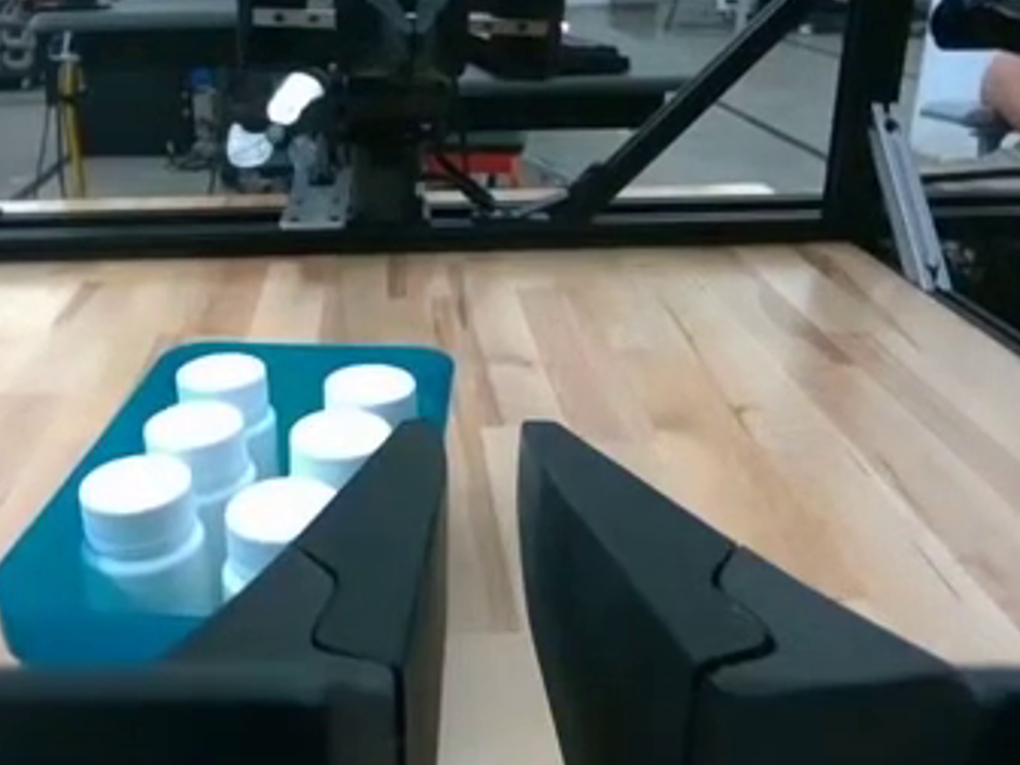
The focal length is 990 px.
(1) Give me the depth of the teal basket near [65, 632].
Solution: The teal basket near [65, 632] has a depth from the camera of 303 mm.
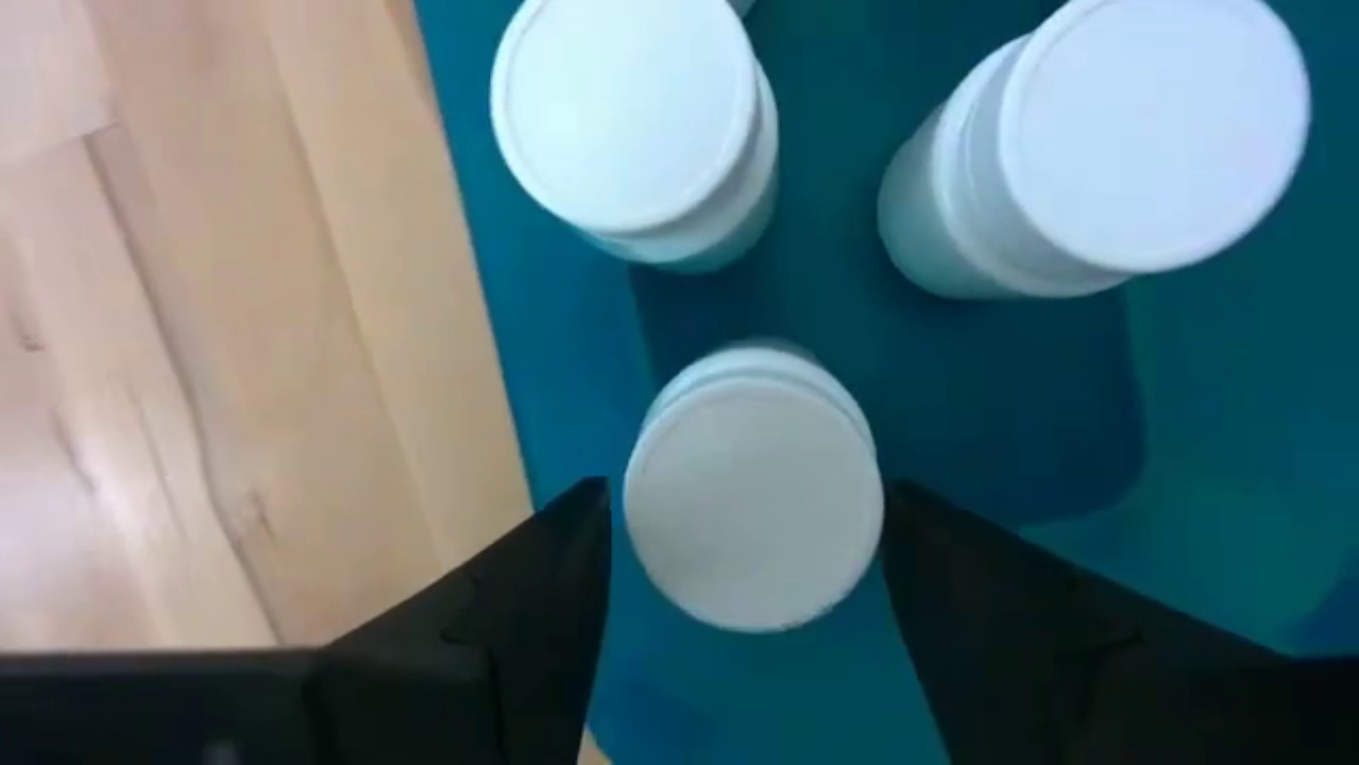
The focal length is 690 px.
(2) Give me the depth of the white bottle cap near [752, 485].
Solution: The white bottle cap near [752, 485] has a depth from the camera of 91 mm.
